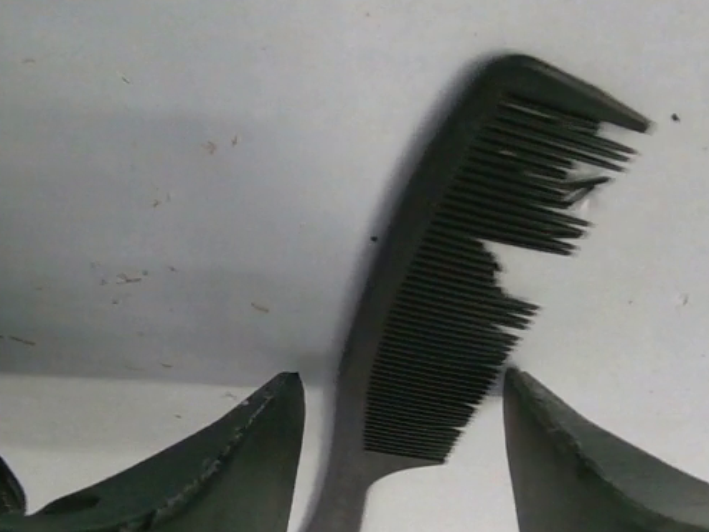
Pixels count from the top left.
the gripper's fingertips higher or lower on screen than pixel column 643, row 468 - Higher
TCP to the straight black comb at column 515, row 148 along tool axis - 0.6 cm
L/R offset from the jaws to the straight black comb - Right by 2.0 cm
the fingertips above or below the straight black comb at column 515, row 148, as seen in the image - Below
